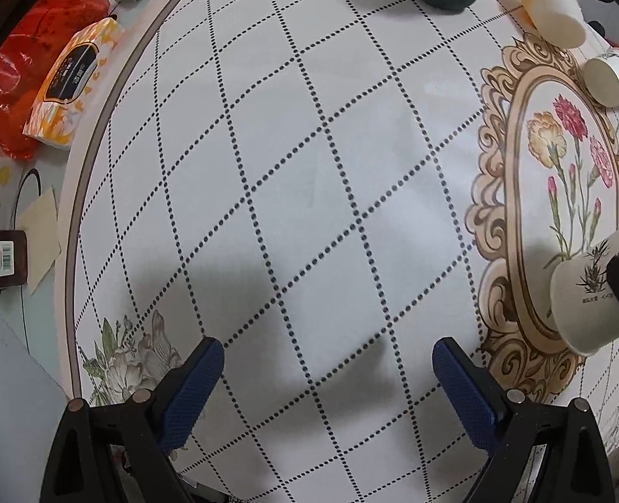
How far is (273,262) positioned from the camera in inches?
6.19

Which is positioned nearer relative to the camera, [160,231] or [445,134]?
[445,134]

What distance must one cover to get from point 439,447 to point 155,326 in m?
0.231

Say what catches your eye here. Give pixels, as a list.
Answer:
- flower medallion (565, 174)
- tissue pack (73, 84)
- red bag (13, 95)

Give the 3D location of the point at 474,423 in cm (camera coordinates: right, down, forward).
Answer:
(5.4, 5.6, 6.3)

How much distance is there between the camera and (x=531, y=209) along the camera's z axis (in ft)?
0.447

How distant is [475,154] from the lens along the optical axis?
0.141m

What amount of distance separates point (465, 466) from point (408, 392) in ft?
0.361

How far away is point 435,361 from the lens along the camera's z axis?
105mm

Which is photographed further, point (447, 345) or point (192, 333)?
point (192, 333)

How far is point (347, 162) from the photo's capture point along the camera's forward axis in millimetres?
151

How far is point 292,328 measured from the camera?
15.6 centimetres

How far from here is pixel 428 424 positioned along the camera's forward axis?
146 mm

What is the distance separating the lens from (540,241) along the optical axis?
0.445 ft

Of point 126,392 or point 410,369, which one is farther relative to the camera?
point 126,392

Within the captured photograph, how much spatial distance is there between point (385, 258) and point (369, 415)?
0.105m

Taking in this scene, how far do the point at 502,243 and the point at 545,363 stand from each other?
0.109 meters

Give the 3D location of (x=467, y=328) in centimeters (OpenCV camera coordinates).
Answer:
(9.9, 4.8, 14.4)
